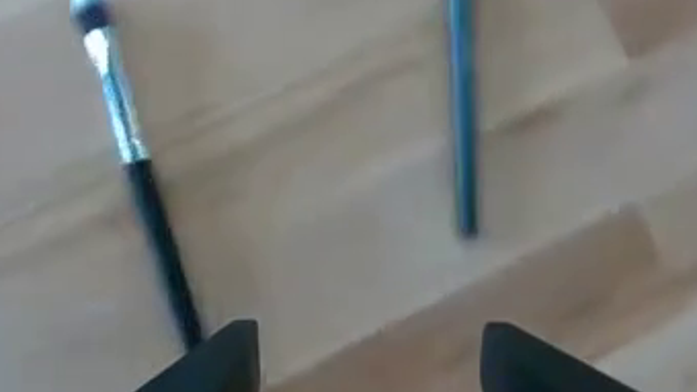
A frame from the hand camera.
Image up/down needed from the gripper axis for the dark-handled brush near (91,11)	Up
lateral correction for the dark-handled brush near (91,11)	Left by 77 millimeters
the dark-handled brush near (91,11) distance to camera	192 millimeters
